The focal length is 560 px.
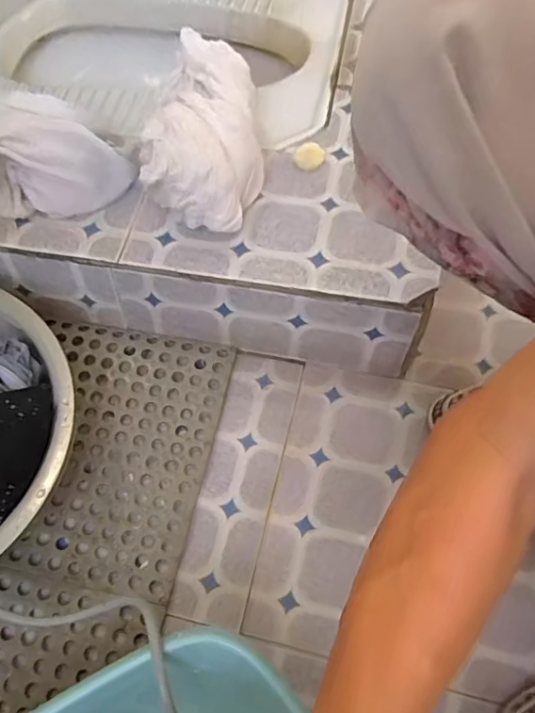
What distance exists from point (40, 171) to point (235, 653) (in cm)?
46.4

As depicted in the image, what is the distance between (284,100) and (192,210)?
25.2 cm

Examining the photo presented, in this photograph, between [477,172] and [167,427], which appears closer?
[477,172]

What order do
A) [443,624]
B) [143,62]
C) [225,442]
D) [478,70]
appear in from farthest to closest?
[143,62] → [225,442] → [478,70] → [443,624]

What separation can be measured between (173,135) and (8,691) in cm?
50.3

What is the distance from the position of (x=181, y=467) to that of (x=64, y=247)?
245 millimetres

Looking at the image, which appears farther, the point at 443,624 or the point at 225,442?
the point at 225,442

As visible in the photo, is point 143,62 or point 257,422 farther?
point 143,62

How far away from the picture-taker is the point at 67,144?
0.548 m

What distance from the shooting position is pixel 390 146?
36.9 cm

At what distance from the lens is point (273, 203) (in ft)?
1.999

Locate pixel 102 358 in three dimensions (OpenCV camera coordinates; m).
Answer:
(-0.185, 0.012, 0.607)

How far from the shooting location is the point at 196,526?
1.664ft

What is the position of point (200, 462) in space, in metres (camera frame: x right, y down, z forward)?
(-0.071, 0.114, 0.543)

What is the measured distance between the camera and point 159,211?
594 mm

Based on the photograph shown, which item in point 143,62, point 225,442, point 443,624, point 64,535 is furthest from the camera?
point 143,62

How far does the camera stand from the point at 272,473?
0.546 m

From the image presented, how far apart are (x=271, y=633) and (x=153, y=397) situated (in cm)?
26.9

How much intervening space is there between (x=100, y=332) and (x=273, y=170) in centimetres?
24.9

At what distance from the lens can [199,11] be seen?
837mm

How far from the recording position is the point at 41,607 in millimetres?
448

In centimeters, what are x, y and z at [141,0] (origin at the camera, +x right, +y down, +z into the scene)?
(-18.0, -45.5, 85.9)

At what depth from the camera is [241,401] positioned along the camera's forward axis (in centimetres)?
59.0
